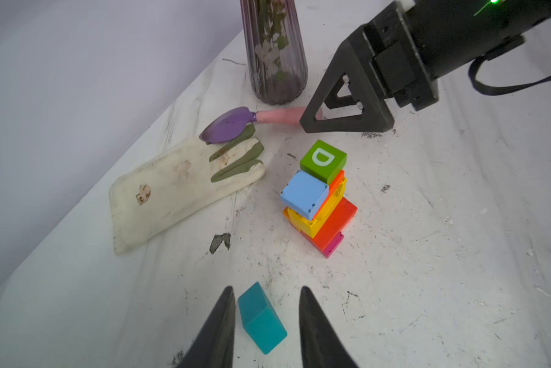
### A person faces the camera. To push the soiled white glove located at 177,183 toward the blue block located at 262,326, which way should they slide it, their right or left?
Left

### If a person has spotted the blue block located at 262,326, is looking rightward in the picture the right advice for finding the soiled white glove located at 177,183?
No

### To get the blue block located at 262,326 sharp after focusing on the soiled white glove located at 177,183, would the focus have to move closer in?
Yes

